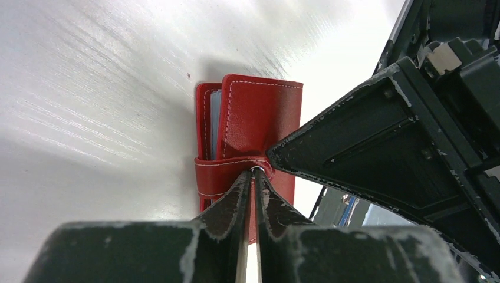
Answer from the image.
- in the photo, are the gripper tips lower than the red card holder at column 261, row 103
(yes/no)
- yes
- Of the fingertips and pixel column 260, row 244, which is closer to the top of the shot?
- the fingertips
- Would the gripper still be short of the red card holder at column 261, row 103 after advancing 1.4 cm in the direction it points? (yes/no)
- yes
